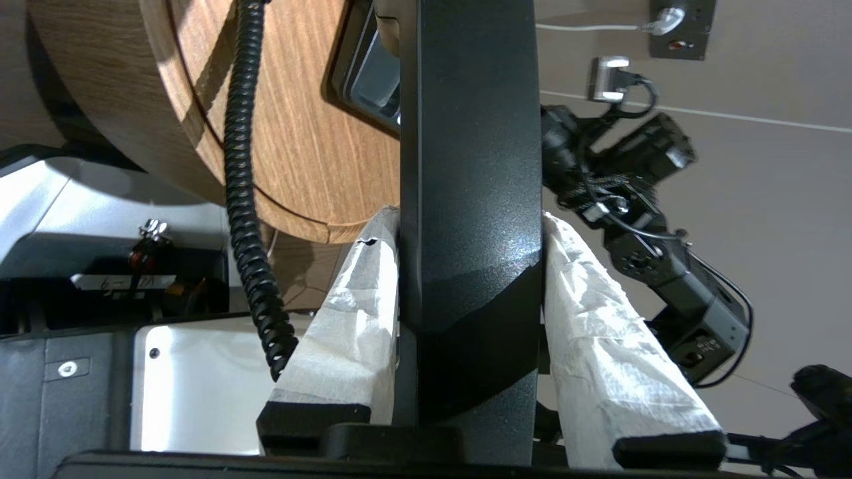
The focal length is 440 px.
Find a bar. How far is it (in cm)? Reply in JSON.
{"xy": [469, 166], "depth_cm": 9.9}
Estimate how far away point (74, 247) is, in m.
0.513
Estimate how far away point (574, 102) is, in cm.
103.4
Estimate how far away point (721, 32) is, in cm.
67.2
